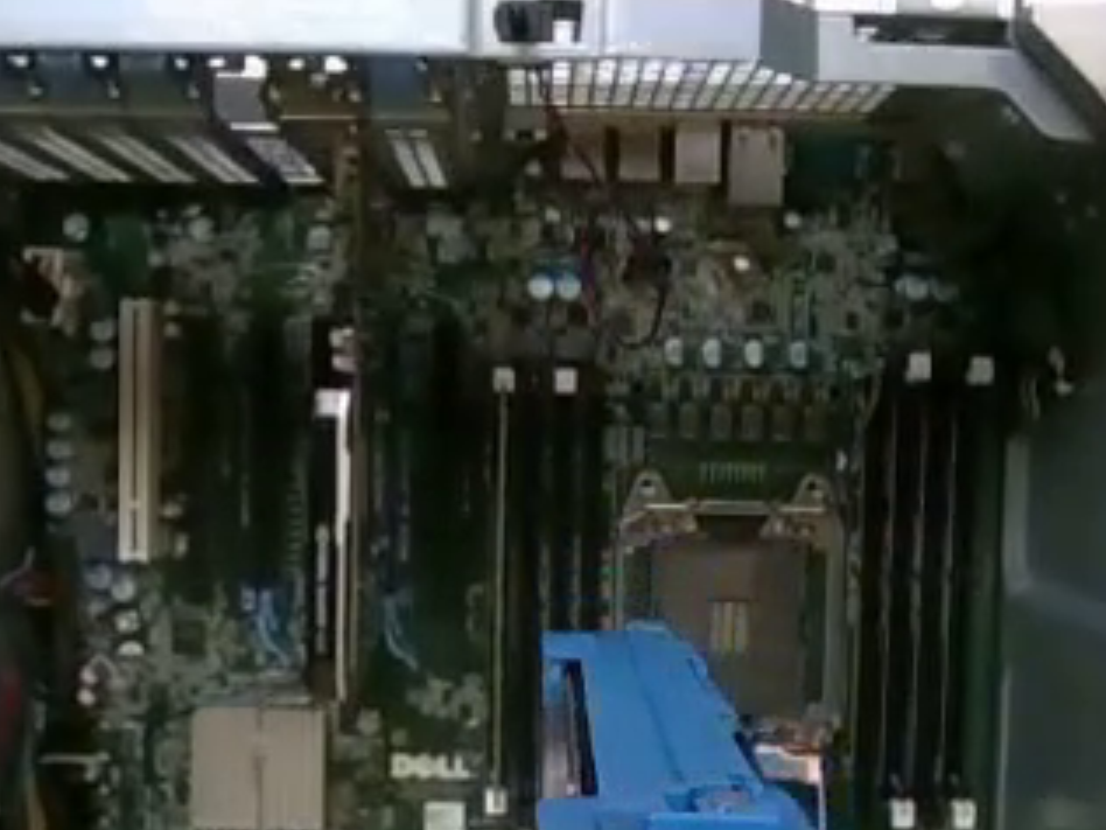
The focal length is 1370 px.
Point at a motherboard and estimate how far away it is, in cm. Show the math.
Position in the image: (715, 471)
Edges: (79, 585), (995, 554)
Span in pixels = √((995 - 79)² + (585 - 554)²) = 917 px
Actual span ≈ 30.9 cm
Depth = focal length × actual span / span in pixels = 1370 × 30.9 / 917 = 46.2 cm
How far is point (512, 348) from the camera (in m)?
0.458
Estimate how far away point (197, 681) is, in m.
0.465
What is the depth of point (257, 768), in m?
0.463
